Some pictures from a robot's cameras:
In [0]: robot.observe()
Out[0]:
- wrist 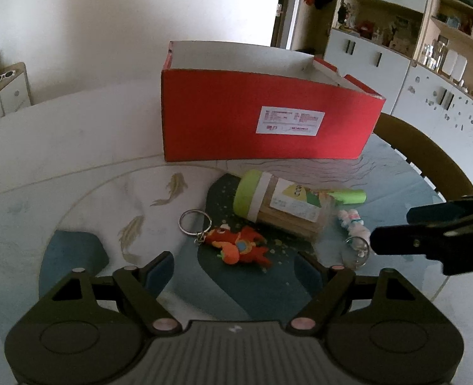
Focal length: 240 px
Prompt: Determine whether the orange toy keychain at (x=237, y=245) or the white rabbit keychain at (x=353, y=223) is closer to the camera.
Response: the orange toy keychain

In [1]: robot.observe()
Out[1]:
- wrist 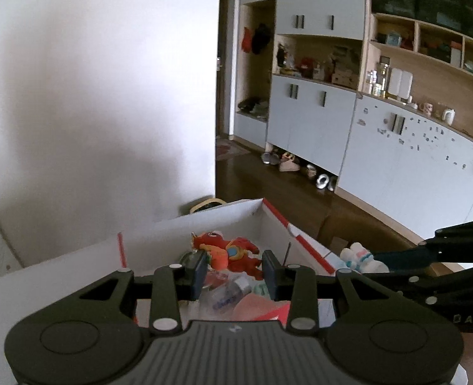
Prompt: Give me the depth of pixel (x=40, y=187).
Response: 30.6 inches

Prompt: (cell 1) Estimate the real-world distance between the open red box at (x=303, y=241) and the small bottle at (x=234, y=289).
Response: 5.2 inches

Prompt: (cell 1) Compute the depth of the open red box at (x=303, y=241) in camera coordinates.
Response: 13.7 inches

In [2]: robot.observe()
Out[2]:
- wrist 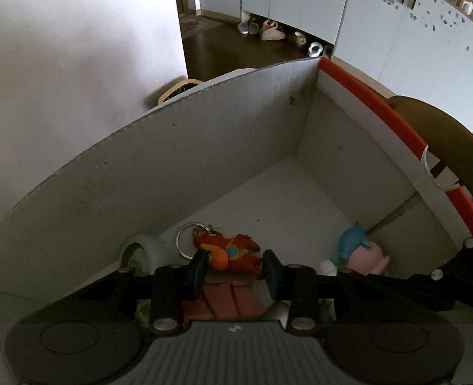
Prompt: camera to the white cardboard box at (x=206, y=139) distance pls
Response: 5.0 inches

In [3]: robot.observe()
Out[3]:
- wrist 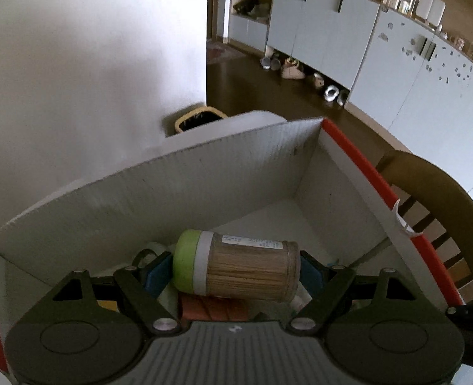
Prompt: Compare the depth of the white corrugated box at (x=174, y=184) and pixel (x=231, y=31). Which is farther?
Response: pixel (x=231, y=31)

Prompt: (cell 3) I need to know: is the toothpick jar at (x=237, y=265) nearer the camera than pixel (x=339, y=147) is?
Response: yep

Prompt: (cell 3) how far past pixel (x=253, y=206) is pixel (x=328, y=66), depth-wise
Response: 53.3 inches

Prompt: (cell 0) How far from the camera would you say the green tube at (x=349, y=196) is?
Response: 9.1 inches

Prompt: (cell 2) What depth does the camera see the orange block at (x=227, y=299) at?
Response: 5.1 inches

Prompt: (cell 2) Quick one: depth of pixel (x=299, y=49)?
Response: 64.7 inches

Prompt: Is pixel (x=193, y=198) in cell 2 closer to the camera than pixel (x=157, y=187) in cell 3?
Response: nope

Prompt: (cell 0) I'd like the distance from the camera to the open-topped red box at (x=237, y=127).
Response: 9.3 inches

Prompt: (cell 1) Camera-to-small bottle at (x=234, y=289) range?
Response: 13.7 inches

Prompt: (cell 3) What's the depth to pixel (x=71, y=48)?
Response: 20.2 inches

